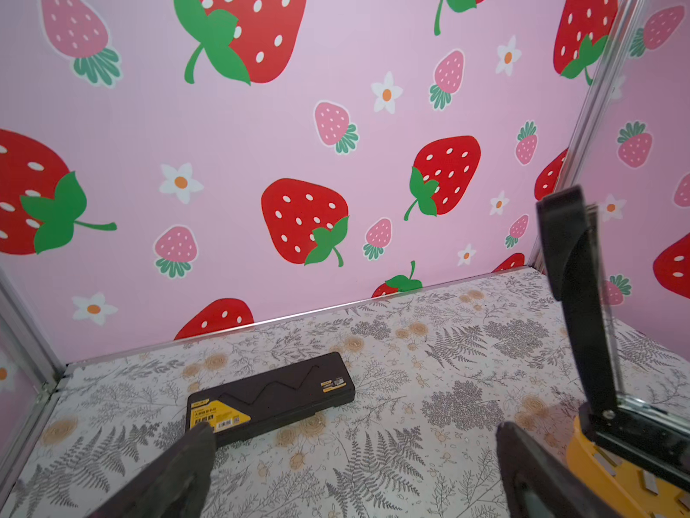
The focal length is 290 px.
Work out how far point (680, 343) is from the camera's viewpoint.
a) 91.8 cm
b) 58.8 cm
b) 58.8 cm
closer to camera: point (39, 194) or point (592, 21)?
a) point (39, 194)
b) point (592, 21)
a) point (39, 194)
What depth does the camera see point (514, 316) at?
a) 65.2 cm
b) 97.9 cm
a) 65.2 cm
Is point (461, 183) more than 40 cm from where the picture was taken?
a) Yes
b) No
a) Yes
